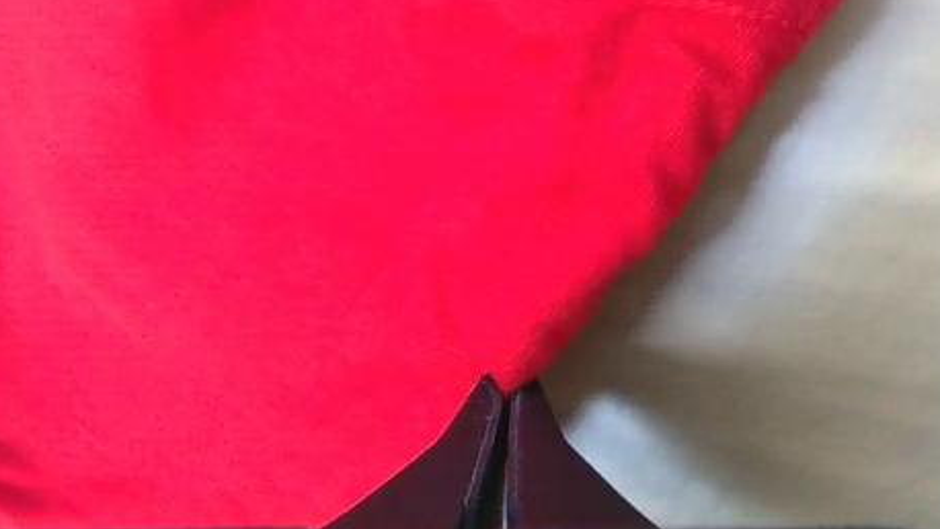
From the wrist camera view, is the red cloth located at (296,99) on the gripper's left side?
Yep
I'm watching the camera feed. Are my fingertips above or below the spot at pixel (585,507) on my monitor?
Above
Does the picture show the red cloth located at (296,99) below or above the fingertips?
Above
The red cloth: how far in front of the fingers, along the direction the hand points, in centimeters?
6
